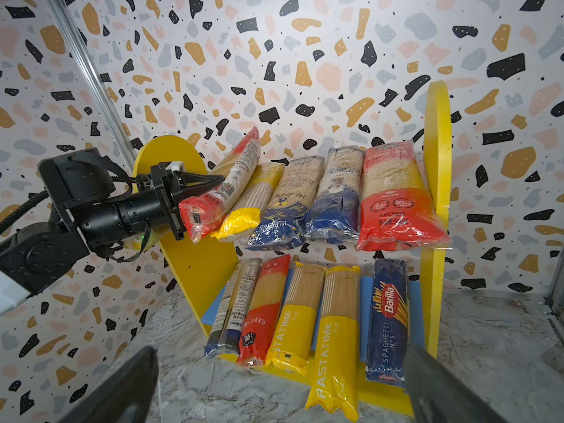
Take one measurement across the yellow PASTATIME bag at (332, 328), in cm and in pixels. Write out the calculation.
True size ≈ 28.4 cm
Endpoints: (332, 412), (333, 267)
Size in the image = √((333 − 332)² + (412 − 267)²) = 145 px
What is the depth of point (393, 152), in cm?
42.0
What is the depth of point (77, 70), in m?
0.743
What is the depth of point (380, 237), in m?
0.266
